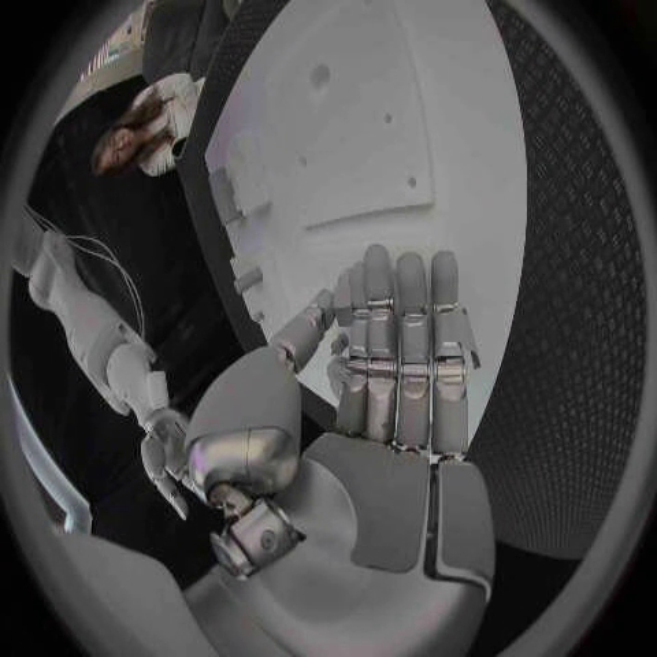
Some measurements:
### Please tell me the depth of the spot at pixel [487, 278] as seen from the camera.
A) 3.2 centimetres
B) 5.1 centimetres
C) 8.1 centimetres
C) 8.1 centimetres

### Where along the depth axis is the spot at pixel [388, 137], counting from the camera?
A) 3.9 centimetres
B) 7.7 centimetres
B) 7.7 centimetres

### How far from the spot at pixel [249, 299] is the spot at pixel [487, 278]?
A) 69.1 centimetres
B) 32.4 centimetres
C) 314.0 centimetres
D) 147.2 centimetres
B) 32.4 centimetres

### Is the spot at pixel [340, 160] or the spot at pixel [252, 133] the nearer one?
A) the spot at pixel [340, 160]
B) the spot at pixel [252, 133]
A) the spot at pixel [340, 160]

### What is the distance between the camera and the spot at pixel [466, 221]?
A) 11.7 centimetres
B) 7.7 centimetres
C) 17.6 centimetres
D) 26.6 centimetres
B) 7.7 centimetres

### Tell me the distance from the viewpoint to the spot at pixel [189, 196].
A) 138.7 centimetres
B) 39.0 centimetres
C) 73.5 centimetres
B) 39.0 centimetres

### Is the spot at pixel [249, 299] out past 60 centimetres from the camera?
A) No
B) Yes
A) No

